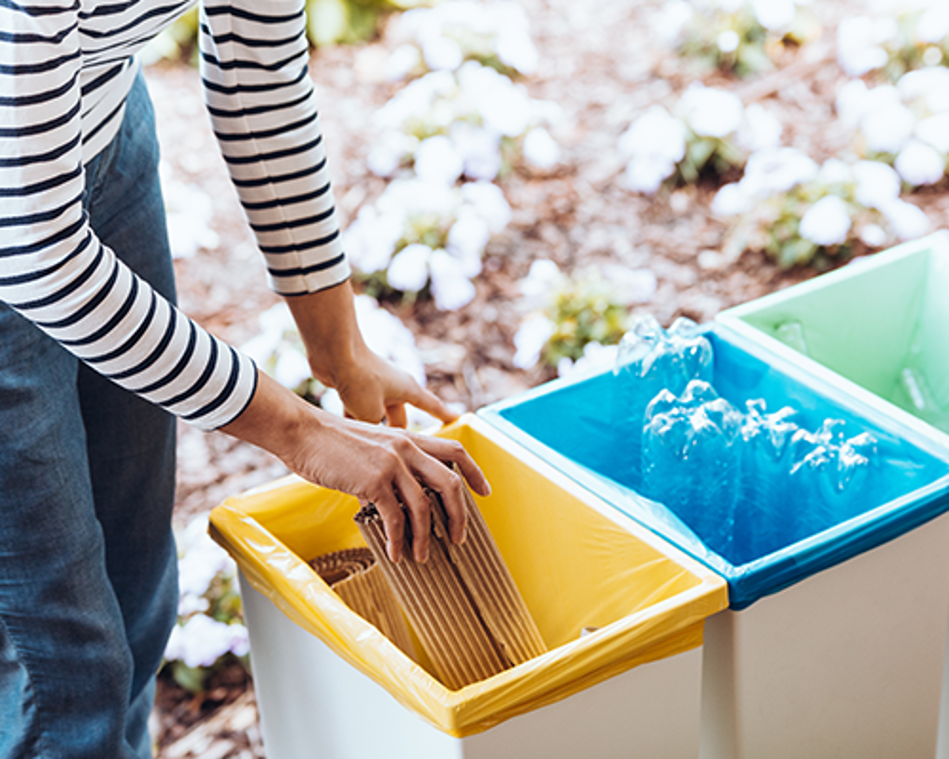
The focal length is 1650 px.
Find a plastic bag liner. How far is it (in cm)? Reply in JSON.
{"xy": [538, 556], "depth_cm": 148.1}
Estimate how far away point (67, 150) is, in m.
1.143
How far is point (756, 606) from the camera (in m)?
1.305
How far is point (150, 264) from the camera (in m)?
1.444
